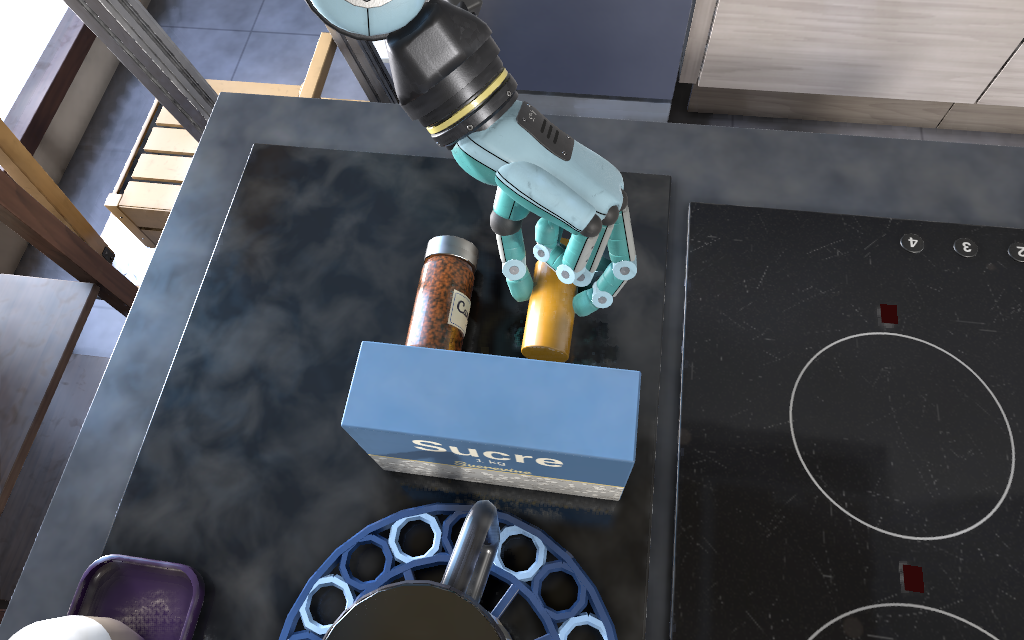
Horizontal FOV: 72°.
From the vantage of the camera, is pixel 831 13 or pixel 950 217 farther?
pixel 831 13

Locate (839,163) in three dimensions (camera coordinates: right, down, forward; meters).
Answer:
(0.281, -0.134, 0.600)

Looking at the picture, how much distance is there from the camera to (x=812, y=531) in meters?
0.47

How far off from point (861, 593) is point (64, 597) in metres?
0.54

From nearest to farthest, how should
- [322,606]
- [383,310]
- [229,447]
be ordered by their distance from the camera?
[322,606]
[229,447]
[383,310]

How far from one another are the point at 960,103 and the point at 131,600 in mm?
1880

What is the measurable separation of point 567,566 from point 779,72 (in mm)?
1406

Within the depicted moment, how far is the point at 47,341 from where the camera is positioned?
1.11m

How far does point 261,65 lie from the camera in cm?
194.6

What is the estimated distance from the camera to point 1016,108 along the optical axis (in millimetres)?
1624

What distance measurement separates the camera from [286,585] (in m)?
0.47

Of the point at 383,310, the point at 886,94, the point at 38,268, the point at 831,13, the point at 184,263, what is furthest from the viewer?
the point at 38,268

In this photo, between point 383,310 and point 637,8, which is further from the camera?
point 637,8

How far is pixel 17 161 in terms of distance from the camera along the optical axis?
1.15 m

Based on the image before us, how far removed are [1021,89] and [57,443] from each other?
2160mm

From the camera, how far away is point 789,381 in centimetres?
51.4

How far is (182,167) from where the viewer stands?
138.8cm

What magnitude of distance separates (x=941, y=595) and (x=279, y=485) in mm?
450

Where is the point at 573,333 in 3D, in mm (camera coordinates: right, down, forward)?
(48, 10, 542)

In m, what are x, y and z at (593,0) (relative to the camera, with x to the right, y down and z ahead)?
(0.168, -0.658, 1.440)

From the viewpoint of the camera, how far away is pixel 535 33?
153.9cm

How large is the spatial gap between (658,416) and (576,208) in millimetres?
188

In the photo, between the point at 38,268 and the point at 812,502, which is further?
the point at 38,268
